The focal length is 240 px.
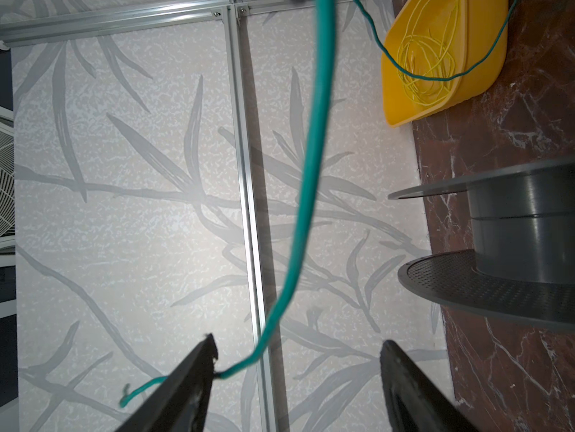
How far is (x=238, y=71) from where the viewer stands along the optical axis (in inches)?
22.19

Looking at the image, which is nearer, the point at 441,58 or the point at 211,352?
the point at 211,352

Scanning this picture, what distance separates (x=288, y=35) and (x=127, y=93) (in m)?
0.42

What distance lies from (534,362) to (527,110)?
287mm

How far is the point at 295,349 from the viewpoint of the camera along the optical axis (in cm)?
54.6

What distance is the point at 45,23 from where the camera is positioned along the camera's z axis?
0.60m

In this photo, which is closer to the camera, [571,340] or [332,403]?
[571,340]

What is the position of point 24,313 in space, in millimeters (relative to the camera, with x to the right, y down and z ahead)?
(-601, 209, 581)

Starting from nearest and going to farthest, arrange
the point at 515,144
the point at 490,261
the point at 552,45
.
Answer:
the point at 490,261 → the point at 552,45 → the point at 515,144

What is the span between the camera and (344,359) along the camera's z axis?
537 mm

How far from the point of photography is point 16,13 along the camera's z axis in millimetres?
589

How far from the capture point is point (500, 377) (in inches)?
13.72

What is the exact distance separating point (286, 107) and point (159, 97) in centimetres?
31.5

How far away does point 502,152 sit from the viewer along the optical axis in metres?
0.30

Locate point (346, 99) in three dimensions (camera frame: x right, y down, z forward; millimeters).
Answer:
(145, -265, 584)

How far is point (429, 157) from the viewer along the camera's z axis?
0.47 meters

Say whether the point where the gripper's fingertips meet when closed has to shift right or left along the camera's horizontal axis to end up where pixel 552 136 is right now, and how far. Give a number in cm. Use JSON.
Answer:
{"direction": "right", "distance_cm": 27.4}

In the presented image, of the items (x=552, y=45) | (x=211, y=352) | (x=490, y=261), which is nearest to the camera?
(x=211, y=352)

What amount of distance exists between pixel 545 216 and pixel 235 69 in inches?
23.53

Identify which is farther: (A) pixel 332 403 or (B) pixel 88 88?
(B) pixel 88 88

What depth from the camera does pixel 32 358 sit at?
572 mm

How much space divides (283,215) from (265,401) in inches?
14.46

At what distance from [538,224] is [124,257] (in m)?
0.70

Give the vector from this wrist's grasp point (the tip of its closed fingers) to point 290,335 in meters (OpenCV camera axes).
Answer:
(0.004, 0.202, 0.454)

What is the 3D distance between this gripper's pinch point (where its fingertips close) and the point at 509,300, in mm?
120

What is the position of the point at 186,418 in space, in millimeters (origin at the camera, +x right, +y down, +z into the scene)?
(-31, 58, 75)

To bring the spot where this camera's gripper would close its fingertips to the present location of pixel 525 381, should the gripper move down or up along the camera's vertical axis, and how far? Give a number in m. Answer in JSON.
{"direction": "down", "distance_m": 0.153}
